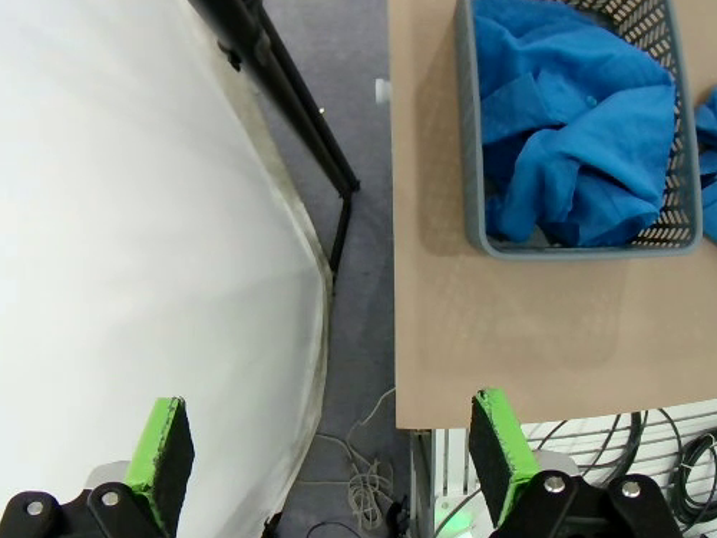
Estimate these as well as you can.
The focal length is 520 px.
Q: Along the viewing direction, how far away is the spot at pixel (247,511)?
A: 111.7 cm
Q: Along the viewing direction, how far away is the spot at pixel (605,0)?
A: 49.5 cm
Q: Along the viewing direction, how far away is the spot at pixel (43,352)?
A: 36.8 cm
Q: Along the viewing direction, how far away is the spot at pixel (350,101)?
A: 140.5 cm
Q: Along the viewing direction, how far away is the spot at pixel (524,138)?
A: 47.2 cm
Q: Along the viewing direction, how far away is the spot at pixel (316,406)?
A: 143.2 cm
